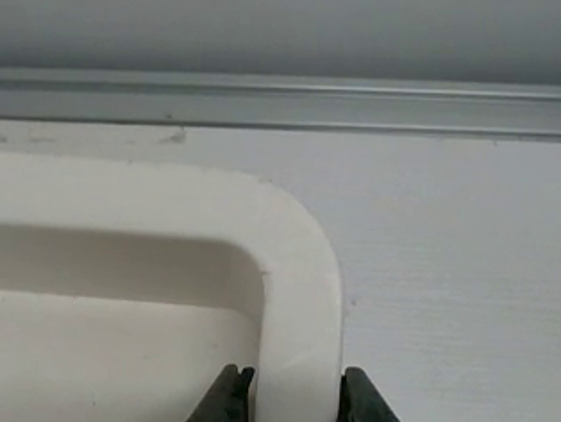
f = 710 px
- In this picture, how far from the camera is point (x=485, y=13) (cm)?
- Looks like 45.7 cm.
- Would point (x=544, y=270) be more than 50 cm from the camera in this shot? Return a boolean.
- False
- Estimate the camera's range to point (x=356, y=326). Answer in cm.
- I'd say 40.3 cm.
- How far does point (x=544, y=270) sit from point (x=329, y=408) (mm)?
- Looks like 334 mm.
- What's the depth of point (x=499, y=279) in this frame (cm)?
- Close to 41.6 cm.
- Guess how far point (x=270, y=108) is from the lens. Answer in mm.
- Roughly 484 mm.
